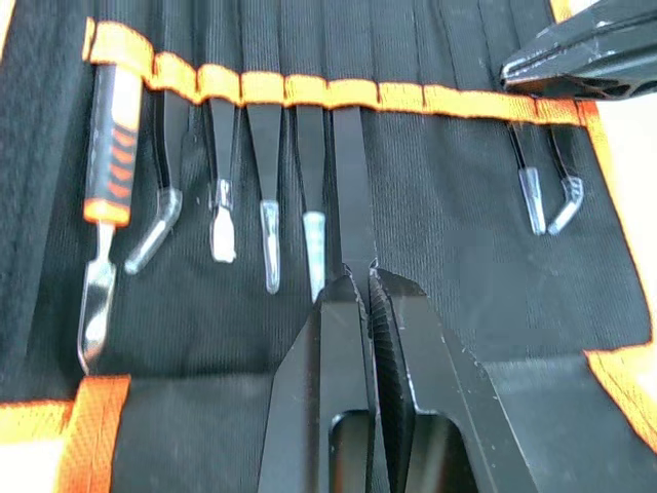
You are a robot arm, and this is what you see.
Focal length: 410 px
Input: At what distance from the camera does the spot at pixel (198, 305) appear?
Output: 4.1 inches
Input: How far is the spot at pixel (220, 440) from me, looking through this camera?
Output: 3.8 inches
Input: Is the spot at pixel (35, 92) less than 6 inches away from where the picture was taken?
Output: yes
